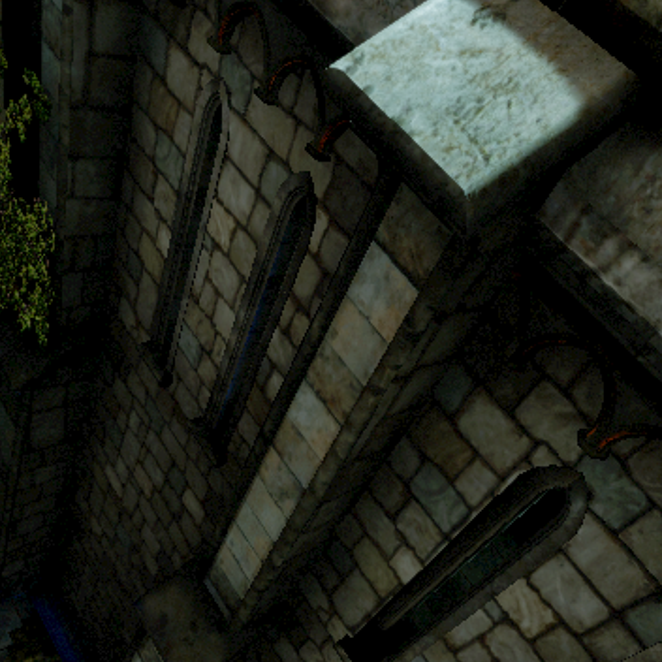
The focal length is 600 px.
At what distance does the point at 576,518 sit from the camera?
2.64 meters

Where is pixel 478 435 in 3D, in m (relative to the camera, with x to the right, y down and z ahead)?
(0.77, 0.55, 3.01)

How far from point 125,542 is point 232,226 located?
4575 mm

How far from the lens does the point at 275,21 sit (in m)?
3.61

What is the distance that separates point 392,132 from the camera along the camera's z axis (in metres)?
2.04

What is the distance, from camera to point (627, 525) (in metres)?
2.46

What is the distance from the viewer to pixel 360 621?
4082mm

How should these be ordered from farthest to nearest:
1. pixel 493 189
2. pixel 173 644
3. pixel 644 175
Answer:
1. pixel 173 644
2. pixel 644 175
3. pixel 493 189

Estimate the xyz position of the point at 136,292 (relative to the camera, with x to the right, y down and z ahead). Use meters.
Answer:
(-1.75, -0.29, 5.75)

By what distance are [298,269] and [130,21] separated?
2.22 meters

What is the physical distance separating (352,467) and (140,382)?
3.42 metres

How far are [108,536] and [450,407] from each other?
5.89 metres

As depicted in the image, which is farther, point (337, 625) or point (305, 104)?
point (337, 625)

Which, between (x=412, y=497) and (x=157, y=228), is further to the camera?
(x=157, y=228)

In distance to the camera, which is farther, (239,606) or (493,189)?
(239,606)

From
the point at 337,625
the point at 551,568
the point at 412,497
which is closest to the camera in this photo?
the point at 551,568

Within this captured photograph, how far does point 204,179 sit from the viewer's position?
15.3 feet

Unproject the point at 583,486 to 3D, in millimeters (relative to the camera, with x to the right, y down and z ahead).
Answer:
(1156, 712, 2587)

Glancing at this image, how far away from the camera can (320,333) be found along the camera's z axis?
307 cm

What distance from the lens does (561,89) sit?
78.2 inches

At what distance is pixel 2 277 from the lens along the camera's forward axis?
617 centimetres

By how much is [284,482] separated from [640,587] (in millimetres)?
2046

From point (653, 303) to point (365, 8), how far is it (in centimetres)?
177
